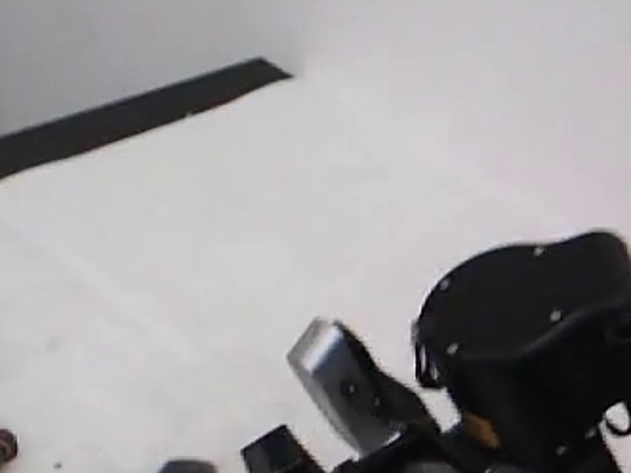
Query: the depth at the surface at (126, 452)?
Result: Depth: 21.0 inches.
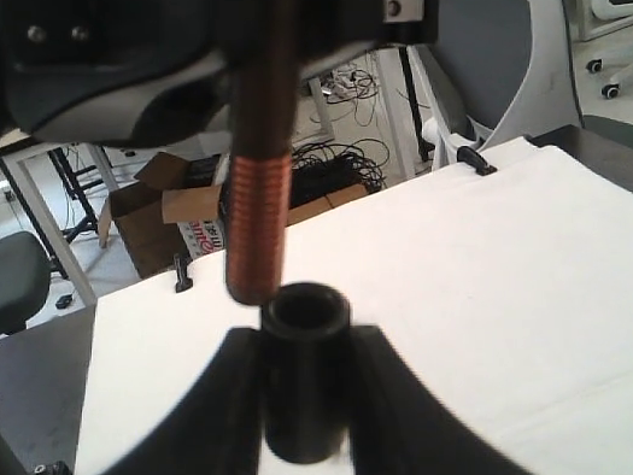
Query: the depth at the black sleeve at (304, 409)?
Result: Depth: 4.4 inches.
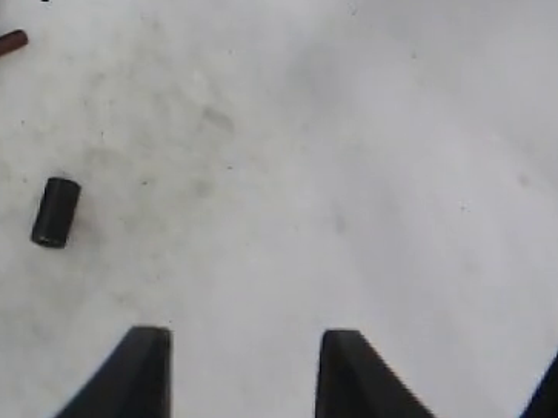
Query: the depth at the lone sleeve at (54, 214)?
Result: Depth: 14.7 inches.
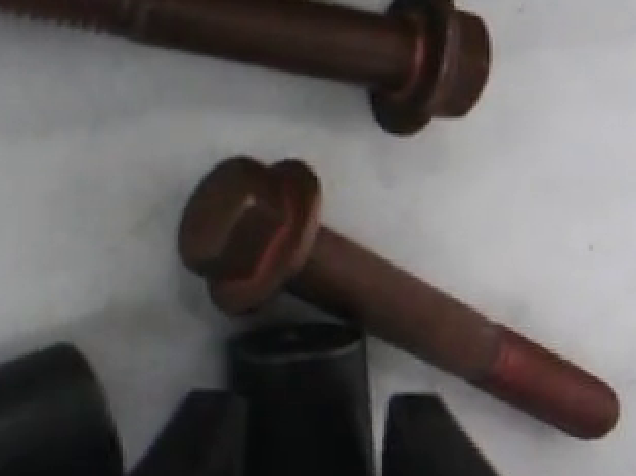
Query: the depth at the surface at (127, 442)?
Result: Depth: 4.9 inches.
